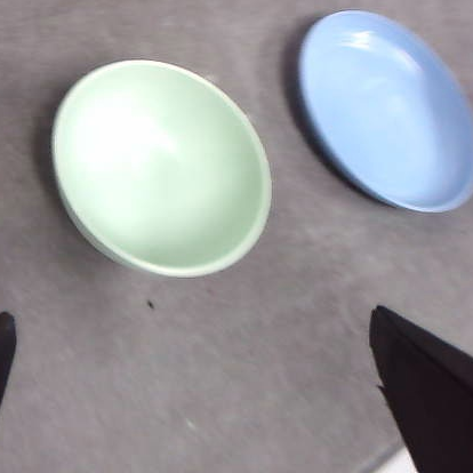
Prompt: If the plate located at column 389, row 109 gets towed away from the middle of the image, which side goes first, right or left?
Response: Right

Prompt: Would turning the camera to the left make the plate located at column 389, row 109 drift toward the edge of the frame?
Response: Yes

